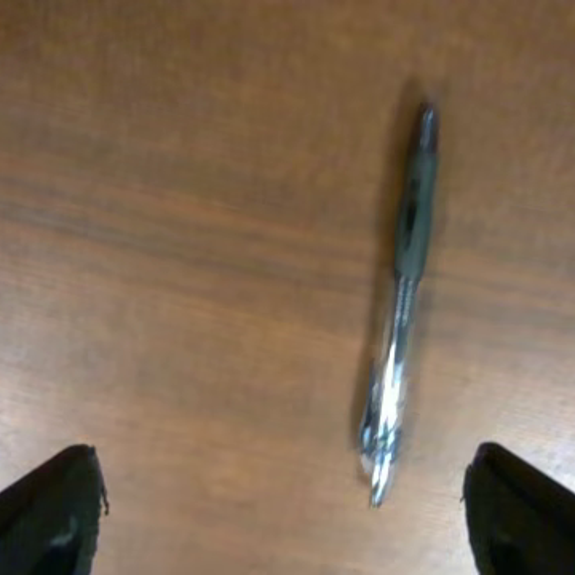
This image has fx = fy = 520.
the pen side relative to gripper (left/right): Right.
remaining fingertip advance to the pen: 86 mm.
